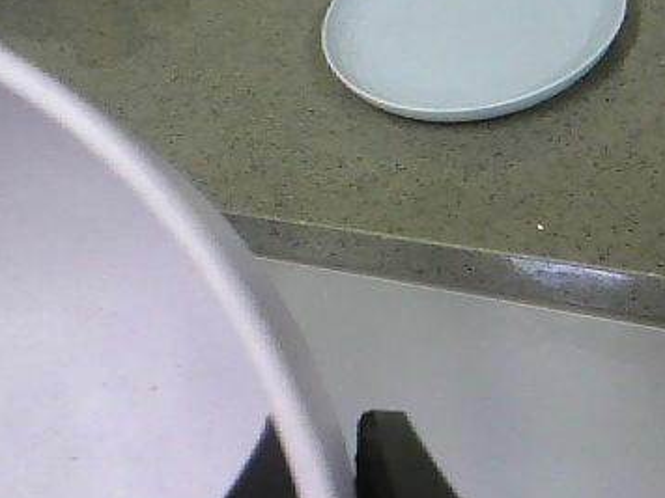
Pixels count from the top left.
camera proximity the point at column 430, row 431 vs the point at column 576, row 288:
The point at column 576, row 288.
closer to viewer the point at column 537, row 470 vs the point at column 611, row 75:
The point at column 611, row 75.
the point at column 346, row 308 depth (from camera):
70 cm.
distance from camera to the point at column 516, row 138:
63 cm.
